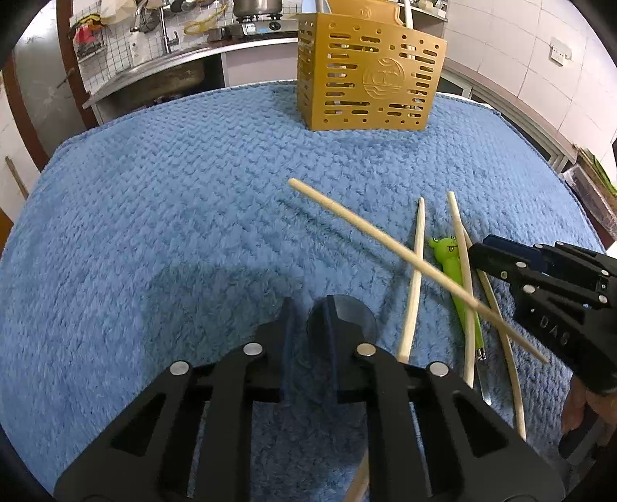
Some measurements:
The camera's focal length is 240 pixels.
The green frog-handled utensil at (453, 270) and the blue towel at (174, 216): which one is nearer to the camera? the green frog-handled utensil
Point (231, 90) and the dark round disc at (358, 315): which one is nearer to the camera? the dark round disc at (358, 315)
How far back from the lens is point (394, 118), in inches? 9.2 inches
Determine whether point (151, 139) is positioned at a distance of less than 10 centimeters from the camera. no
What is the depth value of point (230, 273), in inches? 5.4 inches
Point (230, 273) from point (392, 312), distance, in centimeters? 9.8 centimeters
